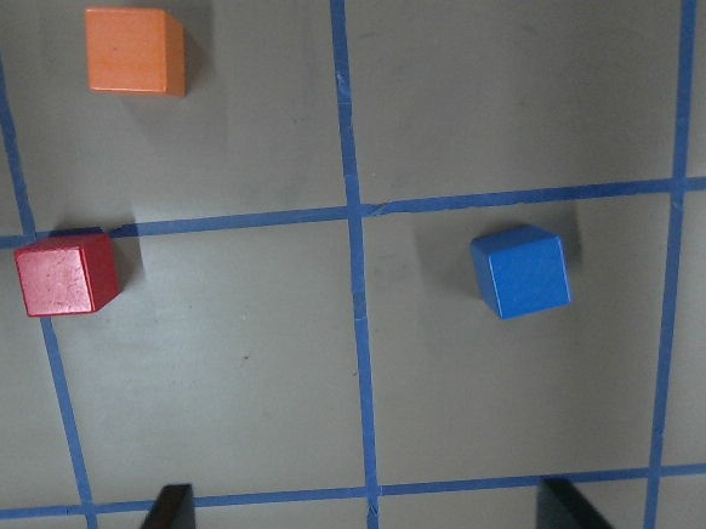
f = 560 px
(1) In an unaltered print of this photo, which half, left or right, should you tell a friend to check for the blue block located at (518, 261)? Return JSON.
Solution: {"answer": "right"}
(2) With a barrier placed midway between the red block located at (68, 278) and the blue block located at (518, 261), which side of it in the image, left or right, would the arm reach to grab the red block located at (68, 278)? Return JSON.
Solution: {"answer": "left"}
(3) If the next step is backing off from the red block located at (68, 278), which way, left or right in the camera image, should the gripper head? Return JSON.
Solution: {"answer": "right"}
